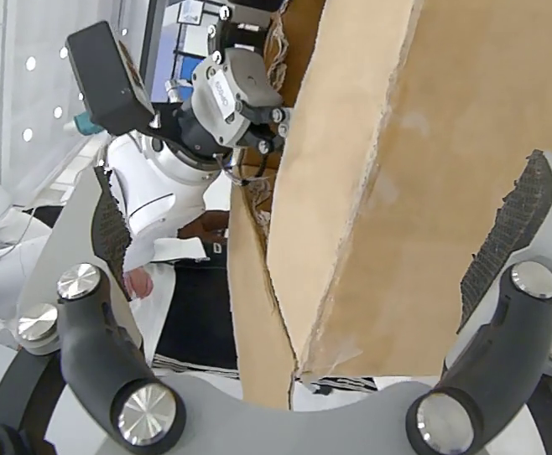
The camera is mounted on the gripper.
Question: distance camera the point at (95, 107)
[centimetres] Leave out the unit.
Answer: 23.3

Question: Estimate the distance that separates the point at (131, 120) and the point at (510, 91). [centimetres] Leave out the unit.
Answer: 20.9

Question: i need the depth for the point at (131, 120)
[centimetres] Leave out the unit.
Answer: 24.4

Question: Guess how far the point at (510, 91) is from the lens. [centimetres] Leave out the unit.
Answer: 15.4

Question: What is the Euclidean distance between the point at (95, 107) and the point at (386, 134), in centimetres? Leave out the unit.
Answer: 17.1

